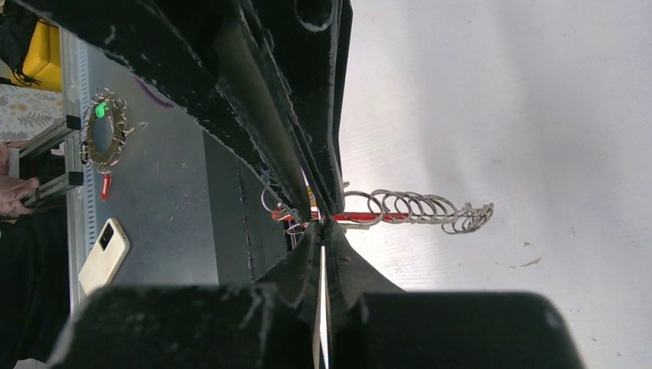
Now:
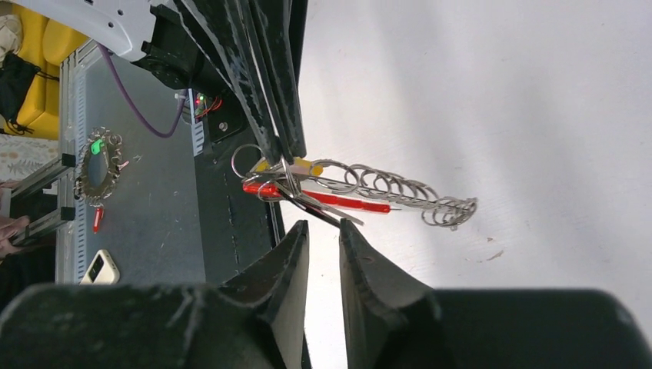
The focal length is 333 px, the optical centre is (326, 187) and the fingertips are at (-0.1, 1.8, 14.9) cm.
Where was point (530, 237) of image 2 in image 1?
[577, 245]
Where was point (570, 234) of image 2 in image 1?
[623, 247]
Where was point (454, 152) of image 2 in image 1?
[492, 143]
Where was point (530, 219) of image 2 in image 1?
[577, 226]
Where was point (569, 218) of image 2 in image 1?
[624, 229]
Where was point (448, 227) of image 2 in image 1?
[469, 233]
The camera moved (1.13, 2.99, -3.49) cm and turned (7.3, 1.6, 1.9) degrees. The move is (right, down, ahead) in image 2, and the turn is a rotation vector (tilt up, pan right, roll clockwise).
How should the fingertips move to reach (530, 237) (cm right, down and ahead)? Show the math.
In image 1: (577, 245)
Lens distortion: small
Without the rotation = (577, 245) rotated by (-7.3, -1.6, -1.9) degrees = (572, 280)
Parallax in y = 280 - 237 = 43 px
Pixels from centre = 280 - 187 = 93 px
Depth = (focal length · move down - pixels from centre · move ahead) / parallax = (333 · 2.99 - 93 · (-3.49)) / 43 = (995.67 - (-324.57)) / 43 = 1320.24 / 43 = 30.7 cm
Right of the camera ≈ 19.0 cm
Down from the camera ≈ 4.6 cm
From the fingertips = (right, down, depth) - fingertips = (19.0, 4.6, 30.7) - (-0.1, 1.8, 14.9) = (19.1, 2.8, 15.8) cm
Is that point where the fingertips would close? no
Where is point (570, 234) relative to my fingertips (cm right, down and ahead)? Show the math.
In image 1: (623, 247)
Lens distortion: small
Without the rotation = (623, 247) rotated by (-7.3, -1.6, -1.9) degrees = (618, 280)
Parallax in x = 618 - 570 = 48 px
Pixels from centre = 618 - 326 = 292 px
Depth = (focal length · move right - pixels from centre · move ahead) / parallax = (333 · 1.13 - 292 · (-3.49)) / 48 = (376.29 - (-1019.08)) / 48 = 1395.37 / 48 = 29.1 cm
Right of the camera ≈ 21.5 cm
Down from the camera ≈ 4.2 cm
From the fingertips = (right, down, depth) - fingertips = (21.5, 4.2, 29.1) - (-0.1, 1.8, 14.9) = (21.6, 2.4, 14.2) cm
Is that point where the fingertips would close? no
